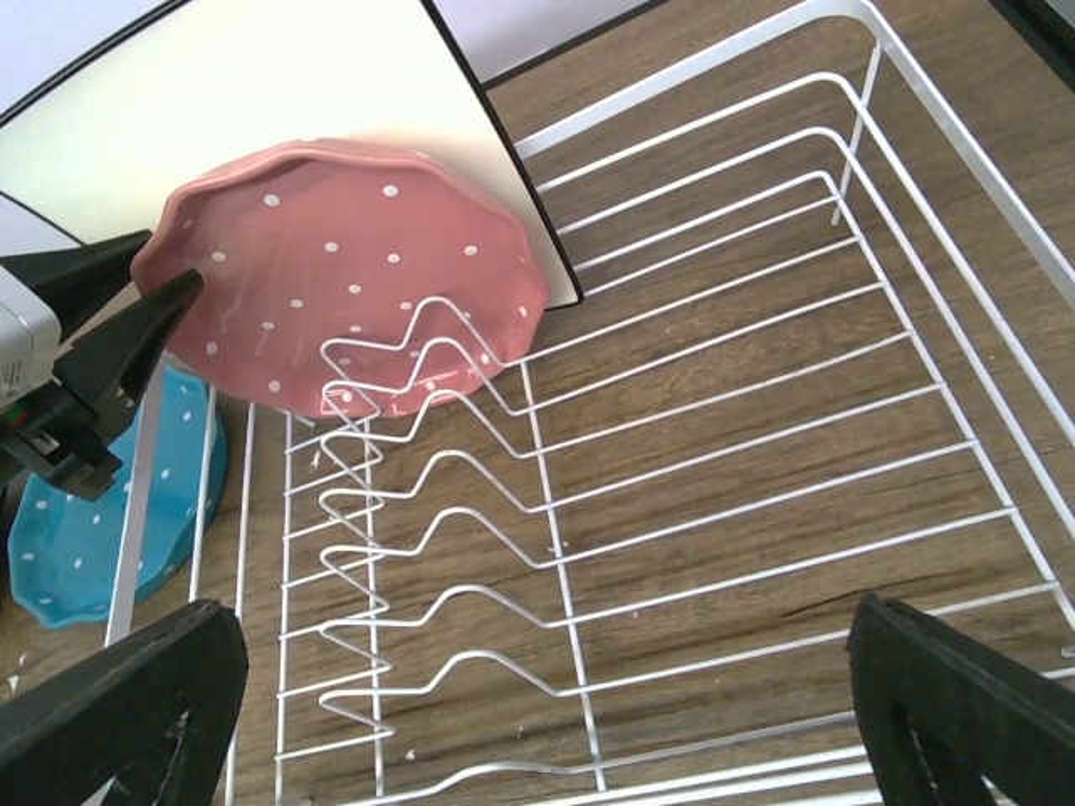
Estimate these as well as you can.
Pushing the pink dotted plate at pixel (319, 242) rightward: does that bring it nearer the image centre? Yes
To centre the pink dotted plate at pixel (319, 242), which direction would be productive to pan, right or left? Left
